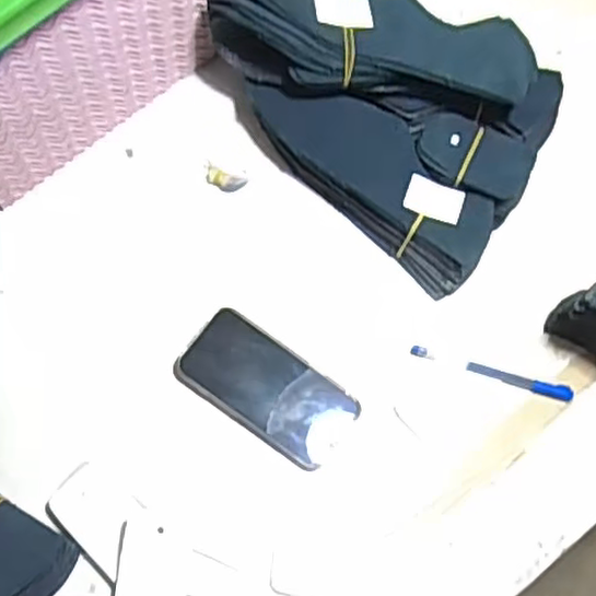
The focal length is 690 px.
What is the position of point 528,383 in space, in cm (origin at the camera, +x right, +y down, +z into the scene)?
(19.9, 7.9, 60.4)

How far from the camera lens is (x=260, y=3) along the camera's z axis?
1.958 ft

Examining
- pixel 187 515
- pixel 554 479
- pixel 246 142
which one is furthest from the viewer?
pixel 246 142

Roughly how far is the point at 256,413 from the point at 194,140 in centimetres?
26.1

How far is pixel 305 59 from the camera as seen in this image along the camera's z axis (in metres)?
0.60

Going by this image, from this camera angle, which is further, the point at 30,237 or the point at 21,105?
the point at 30,237

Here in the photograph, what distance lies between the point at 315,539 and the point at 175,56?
43.7 centimetres

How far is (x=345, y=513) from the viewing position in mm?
548

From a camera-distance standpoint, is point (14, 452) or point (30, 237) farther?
point (30, 237)

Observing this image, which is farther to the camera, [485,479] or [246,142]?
[246,142]

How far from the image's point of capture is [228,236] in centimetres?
64.4

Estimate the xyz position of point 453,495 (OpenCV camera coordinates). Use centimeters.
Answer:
(13.0, 16.8, 56.0)

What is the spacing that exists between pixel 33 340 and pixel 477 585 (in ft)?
1.41

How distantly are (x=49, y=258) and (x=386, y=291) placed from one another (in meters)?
0.30

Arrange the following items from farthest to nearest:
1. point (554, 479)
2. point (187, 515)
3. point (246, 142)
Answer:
point (246, 142)
point (554, 479)
point (187, 515)

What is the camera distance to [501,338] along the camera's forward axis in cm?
62.2

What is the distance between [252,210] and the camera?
2.149 ft

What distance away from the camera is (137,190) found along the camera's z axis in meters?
0.65

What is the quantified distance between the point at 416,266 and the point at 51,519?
377mm

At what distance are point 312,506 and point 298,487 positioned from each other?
20mm

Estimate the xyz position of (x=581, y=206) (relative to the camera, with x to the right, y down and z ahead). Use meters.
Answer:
(0.262, -0.075, 0.691)

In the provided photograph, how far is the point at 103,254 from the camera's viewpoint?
62.8 centimetres

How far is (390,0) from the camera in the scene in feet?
2.09
